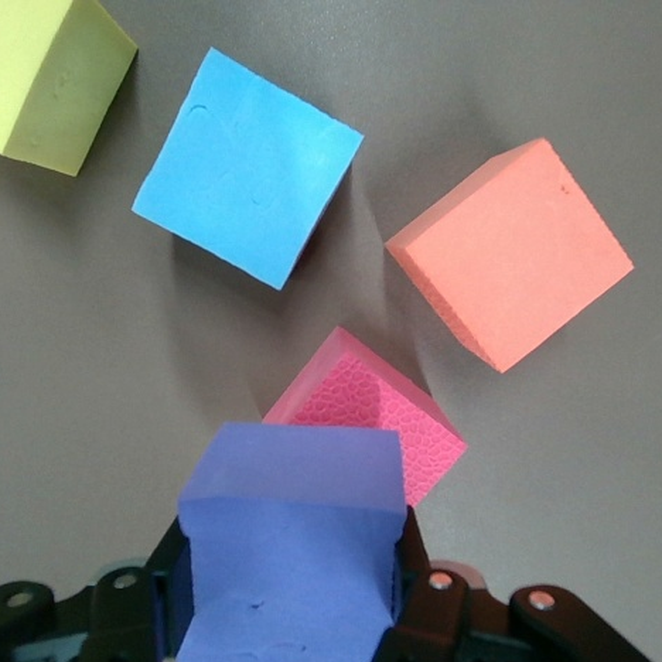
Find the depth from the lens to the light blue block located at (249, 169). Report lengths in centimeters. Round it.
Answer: 19 centimeters
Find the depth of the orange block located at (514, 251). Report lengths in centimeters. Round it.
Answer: 20 centimeters
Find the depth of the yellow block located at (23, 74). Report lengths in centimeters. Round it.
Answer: 18 centimeters
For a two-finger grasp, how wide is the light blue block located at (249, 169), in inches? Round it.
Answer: 2 inches
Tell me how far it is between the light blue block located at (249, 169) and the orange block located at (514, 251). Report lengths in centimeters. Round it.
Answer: 10 centimeters
